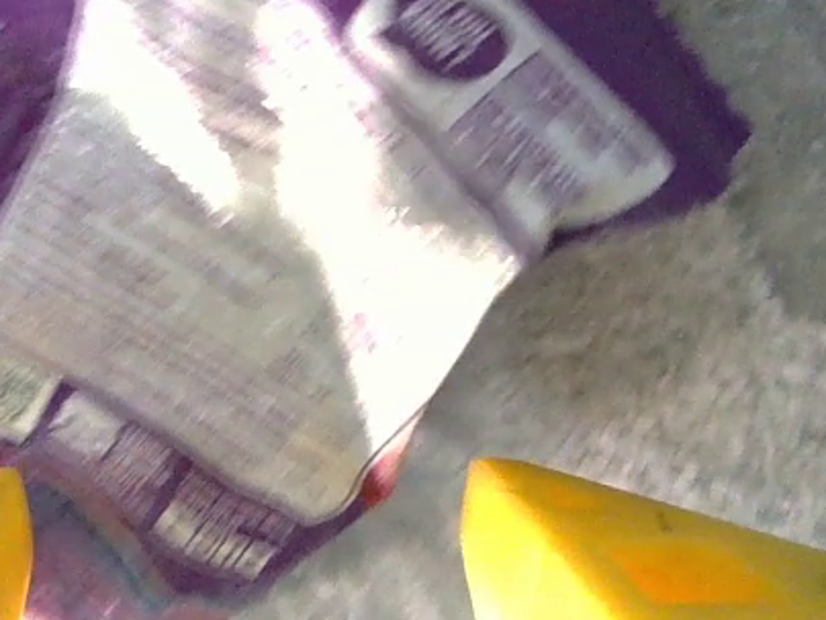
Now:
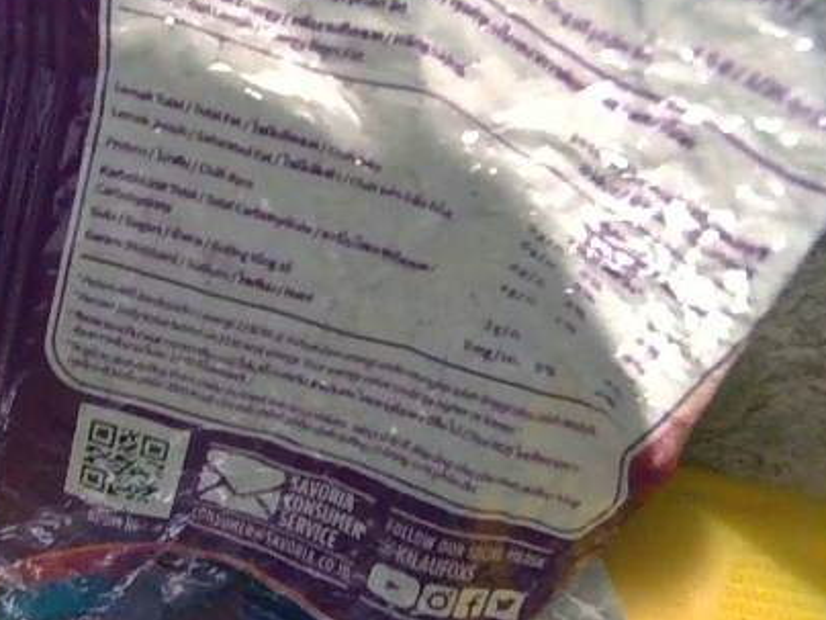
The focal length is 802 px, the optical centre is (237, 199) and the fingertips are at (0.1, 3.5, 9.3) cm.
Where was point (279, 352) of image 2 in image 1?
[137, 338]
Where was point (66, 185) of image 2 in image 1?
[7, 179]
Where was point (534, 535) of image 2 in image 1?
[281, 516]
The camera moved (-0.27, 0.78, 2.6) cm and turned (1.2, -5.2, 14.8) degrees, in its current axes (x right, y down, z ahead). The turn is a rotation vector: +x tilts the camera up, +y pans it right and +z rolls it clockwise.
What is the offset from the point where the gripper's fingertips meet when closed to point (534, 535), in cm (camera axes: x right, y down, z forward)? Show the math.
Match in image 1: (281, 516)
Lens distortion: small
Corrected for the turn = (281, 516) rotated by (-1.2, 5.2, -14.8) degrees = (438, 508)
Parallax in x = 438 − 534 = -96 px
Pixels from centre = 438 − 237 = 201 px
Depth = (focal length × move right − pixels from centre × move ahead) / parallax = (802 × (-0.27) − 201 × 2.6) / (-96) = (-216.54 − 522.6) / (-96) = -739.14 / (-96) = 7.7 cm
Right of the camera = (x − centre x) × depth / focal length = (534 − 237) × 7.7 / 802 = 2.9 cm
Down from the camera = (y − centre y) × depth / focal length = (535 − 199) × 7.7 / 802 = 3.2 cm
Offset = (right, down, depth) − fingertips = (2.9, 3.2, 7.7) − (0.1, 3.5, 9.3) = (2.8, -0.3, -1.6) cm
Between the fingers? maybe
